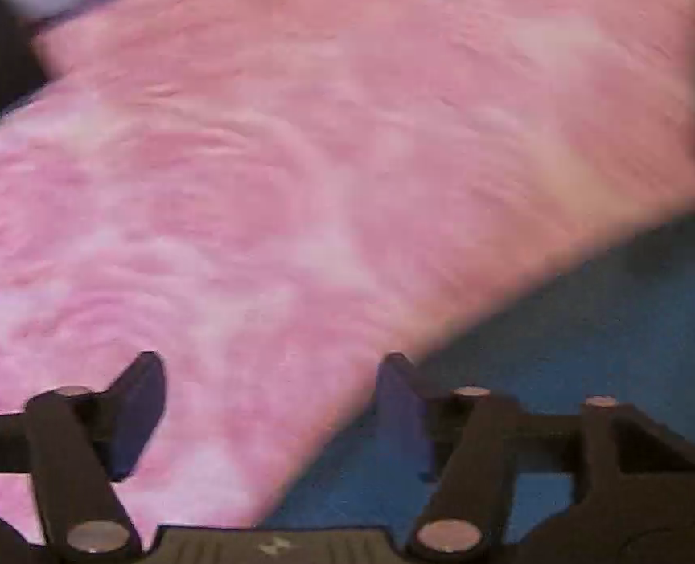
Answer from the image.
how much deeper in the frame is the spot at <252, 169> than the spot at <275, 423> 5.9 cm
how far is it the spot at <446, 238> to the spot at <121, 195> 18.8 cm
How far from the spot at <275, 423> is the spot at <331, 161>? 14.9 cm
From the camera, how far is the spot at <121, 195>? 33.3 cm
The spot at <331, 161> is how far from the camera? 33.4 cm
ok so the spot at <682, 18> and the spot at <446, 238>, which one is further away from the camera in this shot the spot at <682, 18>
